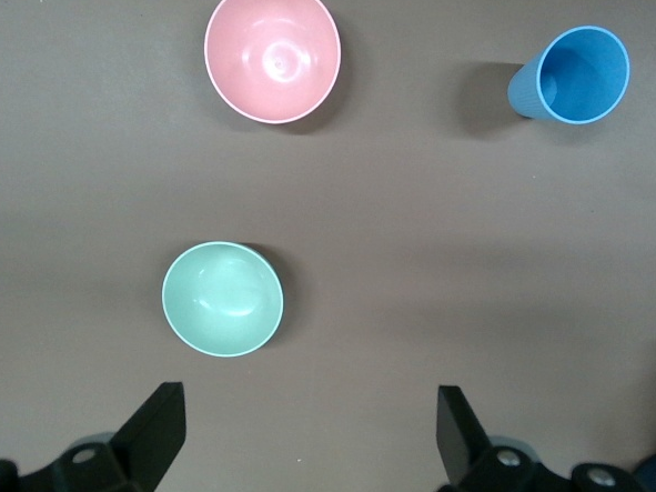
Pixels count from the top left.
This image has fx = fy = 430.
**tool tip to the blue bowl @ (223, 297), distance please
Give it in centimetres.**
38

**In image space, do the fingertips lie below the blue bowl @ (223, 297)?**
yes

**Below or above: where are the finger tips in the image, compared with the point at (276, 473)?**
above

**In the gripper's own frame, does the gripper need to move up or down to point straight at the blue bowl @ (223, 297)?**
down

